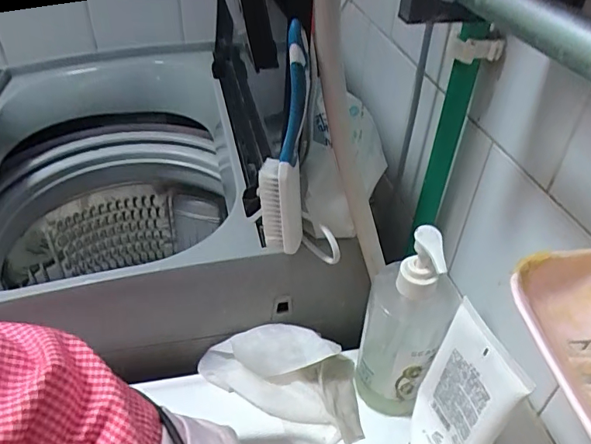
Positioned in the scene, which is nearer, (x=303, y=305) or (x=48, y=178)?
(x=303, y=305)

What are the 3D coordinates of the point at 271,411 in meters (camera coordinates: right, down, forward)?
(-0.024, 0.183, 0.462)

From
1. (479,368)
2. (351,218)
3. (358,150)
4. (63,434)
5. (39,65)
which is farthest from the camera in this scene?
(39,65)

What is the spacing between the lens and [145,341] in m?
0.492

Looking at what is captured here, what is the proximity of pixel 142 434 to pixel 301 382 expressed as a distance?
0.235 metres

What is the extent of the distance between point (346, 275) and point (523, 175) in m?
0.198

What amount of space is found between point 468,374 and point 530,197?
5.39 inches

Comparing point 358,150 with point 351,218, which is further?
point 358,150

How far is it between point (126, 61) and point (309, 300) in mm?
529

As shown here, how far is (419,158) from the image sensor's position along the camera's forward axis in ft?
1.784

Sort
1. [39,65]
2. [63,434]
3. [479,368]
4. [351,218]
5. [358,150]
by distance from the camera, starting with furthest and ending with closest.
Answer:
[39,65] → [358,150] → [351,218] → [479,368] → [63,434]

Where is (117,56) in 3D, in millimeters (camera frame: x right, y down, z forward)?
(-289, -269, 781)

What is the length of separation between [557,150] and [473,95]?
10.2 cm

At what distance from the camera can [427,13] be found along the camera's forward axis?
0.270 m

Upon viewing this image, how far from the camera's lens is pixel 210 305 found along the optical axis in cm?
48.4

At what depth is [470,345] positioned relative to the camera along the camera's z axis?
340 mm

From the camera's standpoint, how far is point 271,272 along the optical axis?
47.3 centimetres

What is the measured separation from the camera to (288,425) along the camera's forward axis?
455mm

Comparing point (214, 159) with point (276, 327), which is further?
point (214, 159)

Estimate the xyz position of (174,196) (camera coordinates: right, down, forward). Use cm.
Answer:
(-23.7, -4.9, 93.9)

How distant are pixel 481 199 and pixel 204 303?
28.1 centimetres

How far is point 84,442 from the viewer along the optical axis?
250 millimetres

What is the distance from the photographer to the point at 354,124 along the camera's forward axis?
1.617ft
